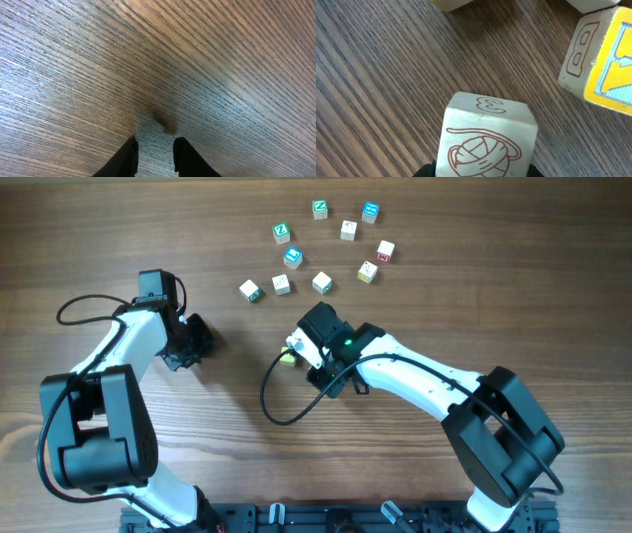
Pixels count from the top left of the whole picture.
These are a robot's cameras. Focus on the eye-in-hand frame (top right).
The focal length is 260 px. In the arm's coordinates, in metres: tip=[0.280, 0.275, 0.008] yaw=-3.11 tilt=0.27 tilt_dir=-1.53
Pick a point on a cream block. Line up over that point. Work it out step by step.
Cream block: pixel (485, 148)
Going straight down, the gripper lands at: (478, 175)
Gap right in the image ≈ 0.002 m
Gap up in the image ≈ 0.015 m
Image right, in the arm's axes = (cos(yaw), sin(yaw)) = (cos(-3.11), sin(-3.11)) = (-1.000, -0.032)
Image up, in the arm's axes = (-sin(yaw), cos(yaw)) = (0.032, -1.000)
Move = gap right * image right + gap up * image up = 0.002 * (-1.000, -0.032) + 0.015 * (0.032, -1.000) = (-0.002, -0.015) m
Goal = tip + move = (0.280, 0.275) + (-0.002, -0.015) = (0.278, 0.260) m
Length of the move = sqrt((-0.002)^2 + (-0.015)^2) = 0.015 m
Lined up already (within 0.02 m)? 0.015 < 0.02, so yes
